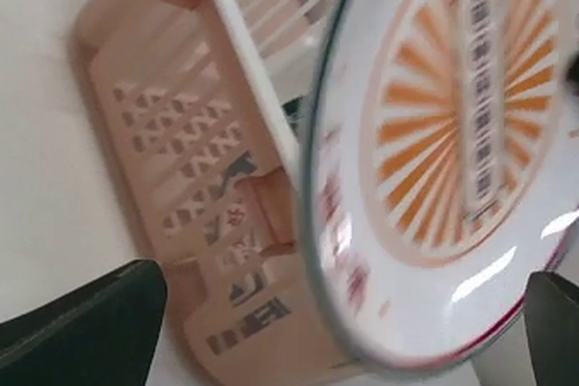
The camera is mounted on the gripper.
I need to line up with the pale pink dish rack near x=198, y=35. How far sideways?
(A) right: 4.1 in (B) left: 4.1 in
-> (B)
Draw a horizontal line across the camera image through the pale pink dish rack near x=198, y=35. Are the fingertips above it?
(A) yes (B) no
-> (B)
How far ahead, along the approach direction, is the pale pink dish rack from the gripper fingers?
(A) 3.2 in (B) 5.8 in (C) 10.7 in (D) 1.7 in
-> (C)
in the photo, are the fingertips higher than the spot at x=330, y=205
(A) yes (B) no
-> (B)
